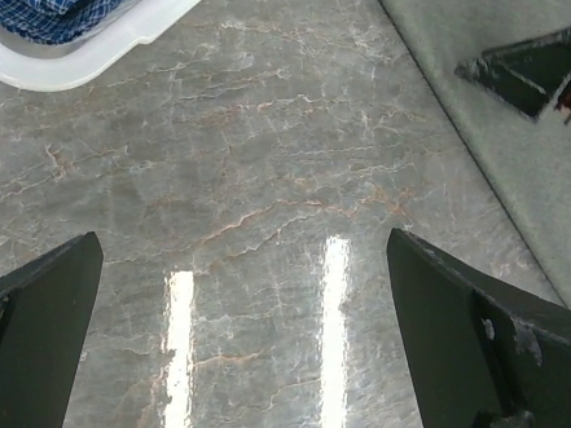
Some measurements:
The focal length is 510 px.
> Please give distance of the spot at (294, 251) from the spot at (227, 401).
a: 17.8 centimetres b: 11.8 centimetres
b
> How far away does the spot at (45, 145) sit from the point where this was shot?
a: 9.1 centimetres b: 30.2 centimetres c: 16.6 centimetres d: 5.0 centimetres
b
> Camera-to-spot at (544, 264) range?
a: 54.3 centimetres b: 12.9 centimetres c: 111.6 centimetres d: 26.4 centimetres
a
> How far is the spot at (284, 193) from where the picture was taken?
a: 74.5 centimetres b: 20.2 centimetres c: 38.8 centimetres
c
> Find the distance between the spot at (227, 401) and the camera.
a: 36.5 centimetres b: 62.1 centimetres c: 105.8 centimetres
a
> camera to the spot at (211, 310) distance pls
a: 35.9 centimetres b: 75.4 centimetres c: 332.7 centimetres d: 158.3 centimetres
a
